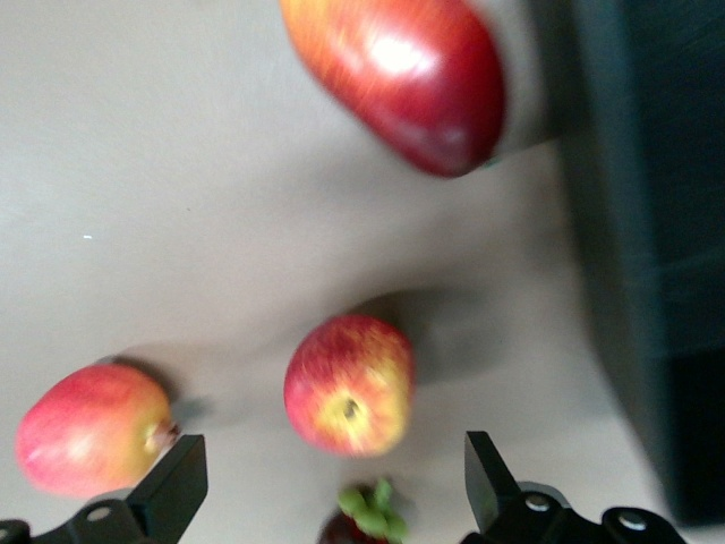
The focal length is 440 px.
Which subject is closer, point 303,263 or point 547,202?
point 547,202

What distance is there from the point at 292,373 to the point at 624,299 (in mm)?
152

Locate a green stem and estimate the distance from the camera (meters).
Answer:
(365, 519), 0.294 meters

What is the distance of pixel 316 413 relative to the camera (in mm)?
217

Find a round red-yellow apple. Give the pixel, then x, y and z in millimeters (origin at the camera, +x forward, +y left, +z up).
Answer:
(348, 384), at (212, 9, -52)

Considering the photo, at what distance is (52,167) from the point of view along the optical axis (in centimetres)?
24.1

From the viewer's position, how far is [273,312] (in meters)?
0.268

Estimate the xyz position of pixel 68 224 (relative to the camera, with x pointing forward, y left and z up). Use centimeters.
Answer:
(25.5, 17.4, 3.0)

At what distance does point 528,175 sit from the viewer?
8.76 inches

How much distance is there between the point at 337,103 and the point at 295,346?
0.146m

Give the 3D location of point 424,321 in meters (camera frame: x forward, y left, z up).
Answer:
(0.262, -0.035, -0.026)

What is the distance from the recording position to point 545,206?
0.748 feet

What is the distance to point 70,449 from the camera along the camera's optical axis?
240 millimetres

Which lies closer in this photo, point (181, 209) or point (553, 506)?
point (553, 506)

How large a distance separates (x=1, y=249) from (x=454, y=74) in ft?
0.926

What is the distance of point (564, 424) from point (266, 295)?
0.207 metres

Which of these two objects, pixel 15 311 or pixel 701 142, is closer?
pixel 701 142

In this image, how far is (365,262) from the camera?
0.250 metres

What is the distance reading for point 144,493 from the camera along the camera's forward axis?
0.114 meters
